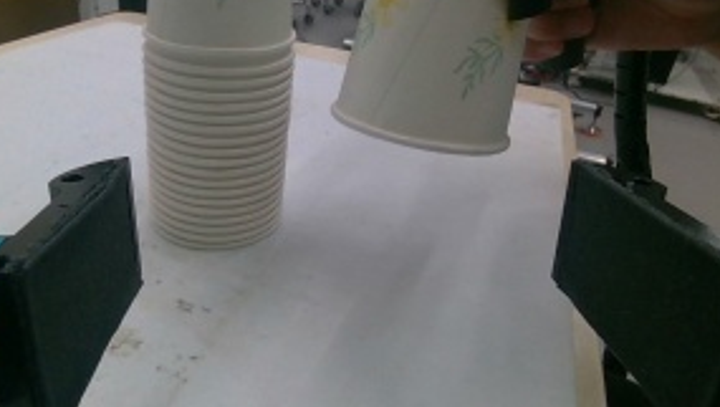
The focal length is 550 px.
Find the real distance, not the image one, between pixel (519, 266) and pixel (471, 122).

They're about 134 millimetres apart.

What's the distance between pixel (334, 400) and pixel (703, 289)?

Around 161 millimetres.

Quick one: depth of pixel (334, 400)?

I'd estimate 209 millimetres.

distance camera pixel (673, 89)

It's roughly 2720 millimetres from the lens.

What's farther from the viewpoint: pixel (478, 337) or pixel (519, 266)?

I'd go with pixel (519, 266).

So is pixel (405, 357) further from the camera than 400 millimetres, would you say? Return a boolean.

False

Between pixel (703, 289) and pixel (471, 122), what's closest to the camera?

pixel (703, 289)

